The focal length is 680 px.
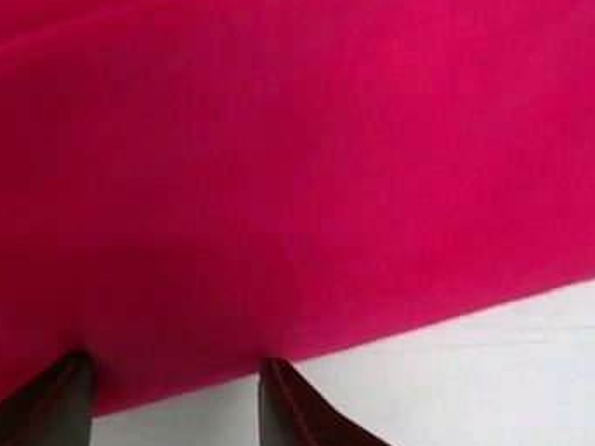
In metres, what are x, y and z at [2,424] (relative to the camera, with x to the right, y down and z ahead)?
(-0.043, 0.030, 0.093)

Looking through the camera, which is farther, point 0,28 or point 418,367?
point 418,367

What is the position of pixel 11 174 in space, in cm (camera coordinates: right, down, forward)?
(-5.5, -1.0, 12.5)

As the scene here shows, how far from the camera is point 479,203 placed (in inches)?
6.02

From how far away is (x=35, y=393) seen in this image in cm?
11.0

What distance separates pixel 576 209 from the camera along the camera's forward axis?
159mm

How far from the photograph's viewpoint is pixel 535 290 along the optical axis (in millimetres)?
169

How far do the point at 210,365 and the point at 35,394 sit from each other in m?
0.053

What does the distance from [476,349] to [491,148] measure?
0.056 meters

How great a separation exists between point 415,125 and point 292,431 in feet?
0.228

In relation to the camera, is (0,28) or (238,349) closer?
(0,28)

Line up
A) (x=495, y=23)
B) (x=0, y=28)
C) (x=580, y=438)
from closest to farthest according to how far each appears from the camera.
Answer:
1. (x=0, y=28)
2. (x=495, y=23)
3. (x=580, y=438)

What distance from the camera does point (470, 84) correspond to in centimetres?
14.2

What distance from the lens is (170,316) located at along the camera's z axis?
14.7cm

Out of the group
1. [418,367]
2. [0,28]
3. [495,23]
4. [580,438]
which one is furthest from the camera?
[580,438]

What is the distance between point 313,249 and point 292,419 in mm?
51

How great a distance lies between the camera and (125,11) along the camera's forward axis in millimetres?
120

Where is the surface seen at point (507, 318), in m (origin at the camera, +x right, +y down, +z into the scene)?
(0.051, 0.024, 0.176)

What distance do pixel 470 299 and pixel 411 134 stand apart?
0.045 meters

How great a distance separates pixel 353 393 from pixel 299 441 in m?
0.081

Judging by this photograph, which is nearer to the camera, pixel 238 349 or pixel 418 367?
pixel 238 349

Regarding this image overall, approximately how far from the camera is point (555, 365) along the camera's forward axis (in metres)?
0.187

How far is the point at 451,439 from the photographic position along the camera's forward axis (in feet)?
0.627
